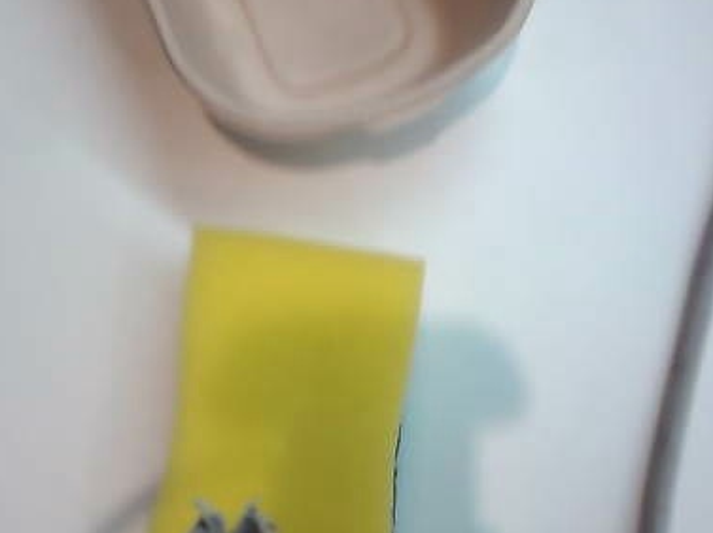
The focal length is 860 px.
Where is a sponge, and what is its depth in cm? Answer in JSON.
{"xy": [299, 331], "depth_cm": 24.5}
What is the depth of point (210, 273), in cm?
25.3
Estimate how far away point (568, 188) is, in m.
0.286
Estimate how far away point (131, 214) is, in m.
0.289
